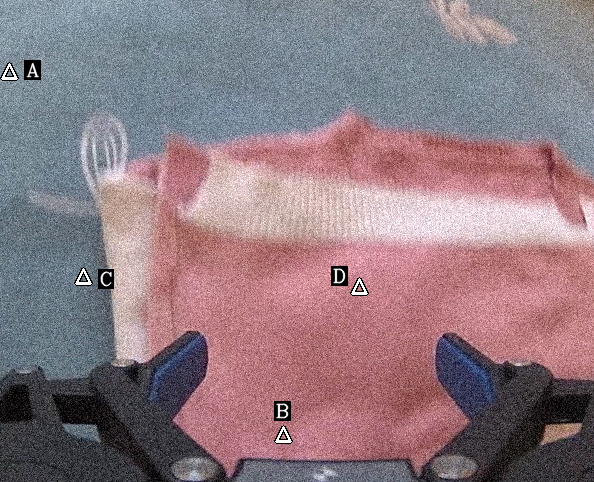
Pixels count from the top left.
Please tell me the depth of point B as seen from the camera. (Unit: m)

Close to 0.180 meters.

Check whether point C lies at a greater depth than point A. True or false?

False.

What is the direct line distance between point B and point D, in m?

~0.082 meters

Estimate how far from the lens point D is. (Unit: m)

About 0.218 meters.

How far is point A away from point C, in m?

approx 0.154 meters

